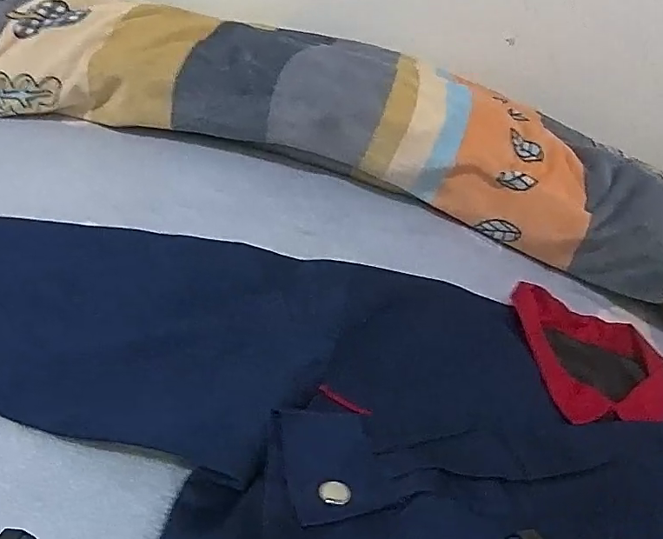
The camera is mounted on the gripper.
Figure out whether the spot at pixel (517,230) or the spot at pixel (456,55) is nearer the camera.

The spot at pixel (517,230)

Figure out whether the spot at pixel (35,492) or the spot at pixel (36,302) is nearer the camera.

The spot at pixel (35,492)

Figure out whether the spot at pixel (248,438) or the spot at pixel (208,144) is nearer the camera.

The spot at pixel (248,438)

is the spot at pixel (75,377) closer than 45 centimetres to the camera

Yes

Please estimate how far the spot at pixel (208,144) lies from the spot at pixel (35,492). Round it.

Roughly 47 centimetres

